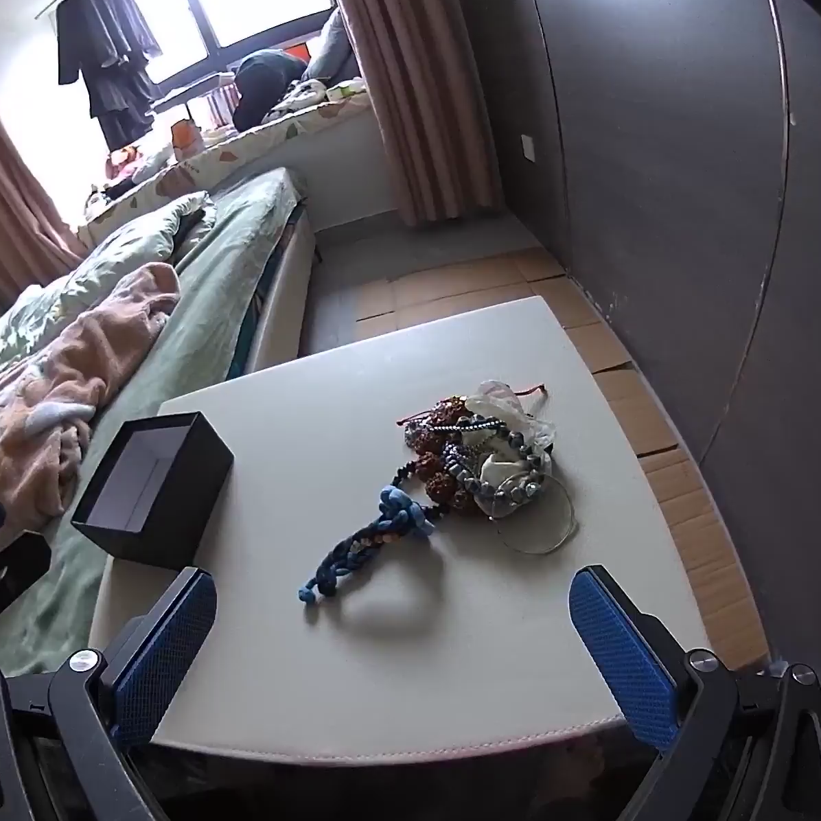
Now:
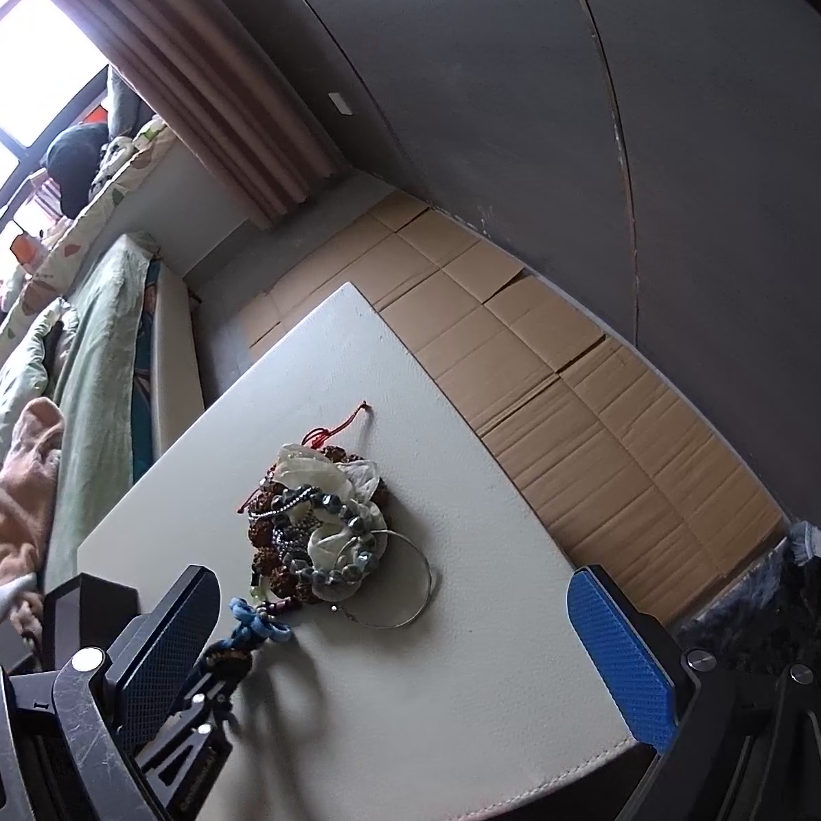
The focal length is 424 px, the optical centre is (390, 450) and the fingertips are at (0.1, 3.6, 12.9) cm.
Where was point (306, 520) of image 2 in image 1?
[479, 446]
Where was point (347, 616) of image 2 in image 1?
[496, 531]
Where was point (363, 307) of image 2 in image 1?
[548, 315]
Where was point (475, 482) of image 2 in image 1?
[621, 470]
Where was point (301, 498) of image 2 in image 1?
[487, 426]
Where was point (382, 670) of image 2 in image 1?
[505, 587]
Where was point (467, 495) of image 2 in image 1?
[613, 477]
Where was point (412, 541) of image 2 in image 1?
[567, 492]
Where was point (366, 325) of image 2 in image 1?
[549, 330]
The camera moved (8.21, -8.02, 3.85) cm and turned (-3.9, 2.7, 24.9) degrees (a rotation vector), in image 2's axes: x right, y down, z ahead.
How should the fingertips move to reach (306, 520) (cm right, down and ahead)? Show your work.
Match in image 1: (479, 446)
Lens distortion: small
Corrected for the turn = (479, 446) rotated by (3.9, -2.7, -24.9) degrees = (443, 385)
Parallax in x = 443 − 306 = 137 px
Pixels from centre = 443 − 390 = 53 px
Depth = (focal length × move right − pixels from centre × move ahead) / parallax = (424 × 8.21 − 53 × 3.85) / 137 = (3481.04 − 204.05) / 137 = 3276.99 / 137 = 23.9 cm
Right of the camera ≈ -4.9 cm
Down from the camera ≈ 4.1 cm
From the fingertips = (right, down, depth) − fingertips = (-4.9, 4.1, 23.9) − (0.1, 3.6, 12.9) = (-5.0, 0.5, 11.0) cm
Between the fingers? no
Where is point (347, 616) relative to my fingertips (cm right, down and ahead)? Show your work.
Match in image 1: (496, 531)
Lens distortion: small
Corrected for the turn = (496, 531) rotated by (3.9, -2.7, -24.9) degrees = (493, 455)
Parallax in y = 455 − 616 = -161 px
Pixels from centre = 455 − 450 = 5 px
Depth = (focal length × move down − pixels from centre × move ahead) / parallax = (424 × (-8.02) − 5 × 3.85) / (-161) = (-3400.48 − 19.25) / (-161) = -3419.73 / (-161) = 21.2 cm
Right of the camera ≈ -2.3 cm
Down from the camera ≈ 8.8 cm
From the fingertips = (right, down, depth) − fingertips = (-2.3, 8.8, 21.2) − (0.1, 3.6, 12.9) = (-2.4, 5.2, 8.3) cm
Between the fingers? no
